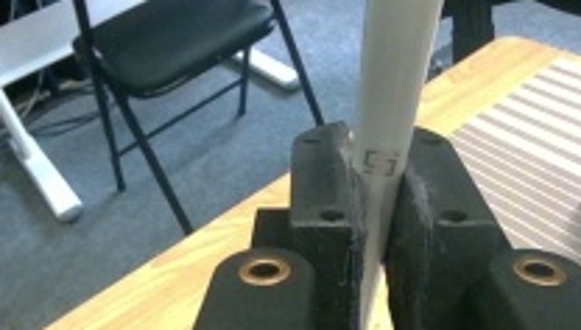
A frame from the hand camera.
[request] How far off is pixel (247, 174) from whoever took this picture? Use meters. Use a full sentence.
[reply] Along the camera's viewing axis, pixel (247, 174) is 1.57m out.
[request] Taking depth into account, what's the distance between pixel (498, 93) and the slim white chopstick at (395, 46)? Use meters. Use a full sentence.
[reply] The straight-line distance between pixel (498, 93) and the slim white chopstick at (395, 46) is 0.59m.
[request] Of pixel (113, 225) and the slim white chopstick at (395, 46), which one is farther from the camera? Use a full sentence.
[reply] Of the slim white chopstick at (395, 46) and pixel (113, 225), the camera is farther from pixel (113, 225).
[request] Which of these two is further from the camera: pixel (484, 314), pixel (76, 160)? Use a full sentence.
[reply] Given pixel (484, 314) and pixel (76, 160), the farther one from the lens is pixel (76, 160).
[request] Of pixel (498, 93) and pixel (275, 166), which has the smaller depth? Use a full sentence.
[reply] Comparing pixel (498, 93) and pixel (275, 166), the smaller distance from the camera belongs to pixel (498, 93).
